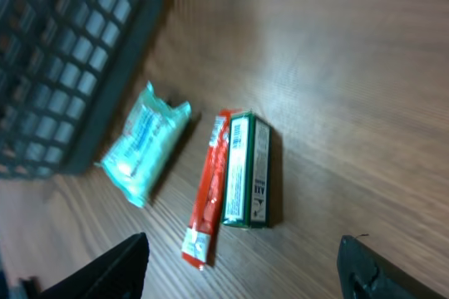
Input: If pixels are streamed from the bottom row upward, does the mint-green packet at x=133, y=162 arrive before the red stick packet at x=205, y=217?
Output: no
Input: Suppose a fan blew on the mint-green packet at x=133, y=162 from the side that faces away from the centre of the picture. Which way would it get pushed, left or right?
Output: right
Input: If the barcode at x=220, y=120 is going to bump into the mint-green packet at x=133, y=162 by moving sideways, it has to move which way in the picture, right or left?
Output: left
